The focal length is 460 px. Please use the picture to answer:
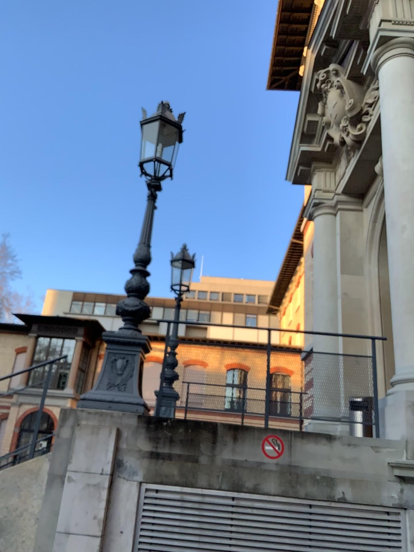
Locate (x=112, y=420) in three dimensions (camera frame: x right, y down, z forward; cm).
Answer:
(-85, 135, 416)

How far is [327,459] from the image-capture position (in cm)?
405

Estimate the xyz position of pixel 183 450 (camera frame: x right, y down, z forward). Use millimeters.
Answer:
(-202, 1588, 4066)

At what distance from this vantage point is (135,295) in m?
4.93

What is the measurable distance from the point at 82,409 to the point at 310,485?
213cm

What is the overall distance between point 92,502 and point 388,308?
3.42m

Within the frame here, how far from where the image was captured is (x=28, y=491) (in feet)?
13.4

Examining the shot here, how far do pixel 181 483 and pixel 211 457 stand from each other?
1.09 ft

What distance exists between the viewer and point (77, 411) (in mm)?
4188

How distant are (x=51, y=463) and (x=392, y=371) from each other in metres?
3.39

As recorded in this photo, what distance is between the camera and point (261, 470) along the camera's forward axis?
4.02 meters

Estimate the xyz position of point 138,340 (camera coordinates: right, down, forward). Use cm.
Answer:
(-70, 72, 473)

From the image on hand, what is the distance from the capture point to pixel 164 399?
15.2 ft

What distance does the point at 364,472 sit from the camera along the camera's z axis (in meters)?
3.99

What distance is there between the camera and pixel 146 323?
496 centimetres

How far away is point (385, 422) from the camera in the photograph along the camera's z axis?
424 cm
